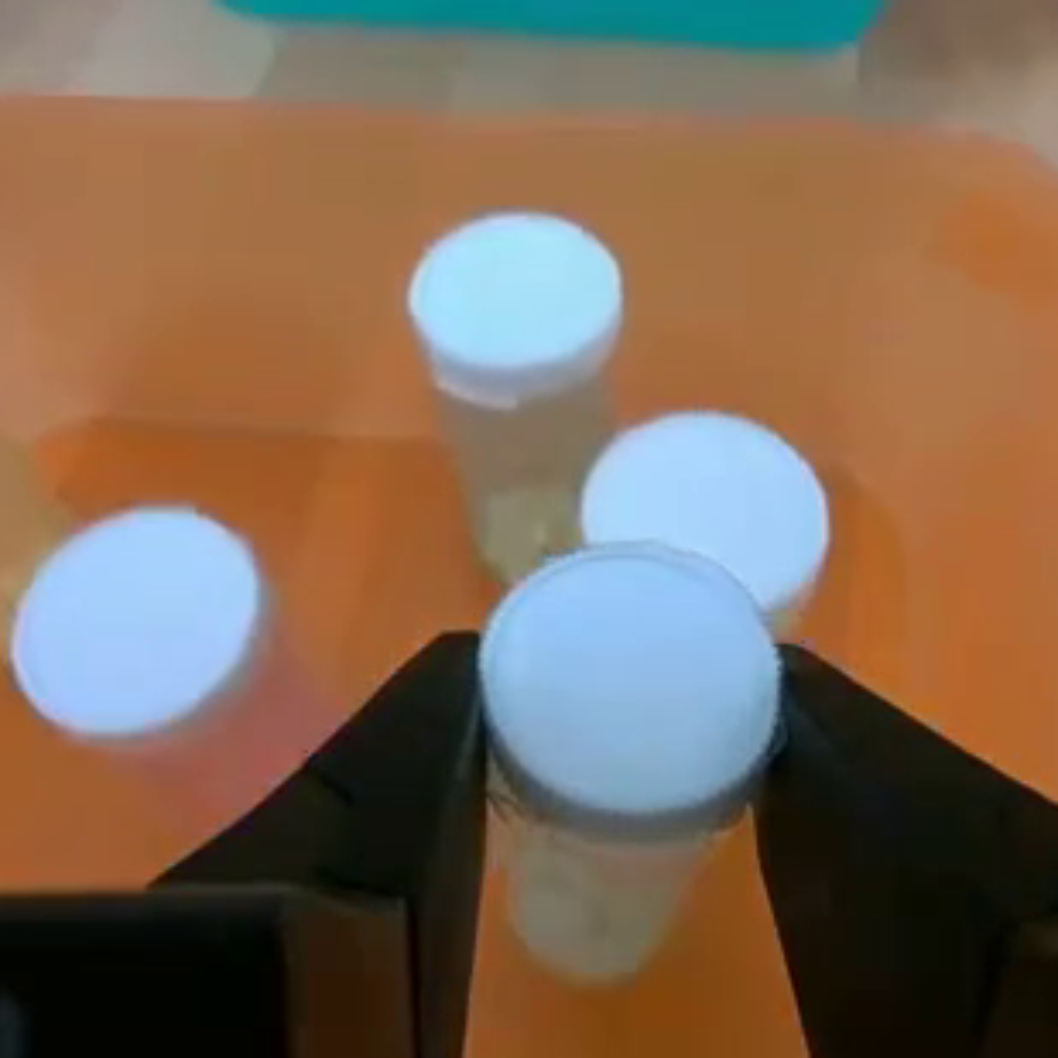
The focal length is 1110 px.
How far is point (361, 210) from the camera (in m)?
0.161
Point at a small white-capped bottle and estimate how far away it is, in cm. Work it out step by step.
Position in the image: (515, 303)
Endpoints: (439, 415), (604, 369)
Size in pixels = sqrt((604 - 439)**2 + (415 - 369)**2) = 171 px
Real size ~ 2.2 cm
Distance = focal length * real size / size in pixels = 1110 * 2.2 / 171 = 14.3 cm
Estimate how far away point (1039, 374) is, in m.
0.143
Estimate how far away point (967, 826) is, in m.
0.068
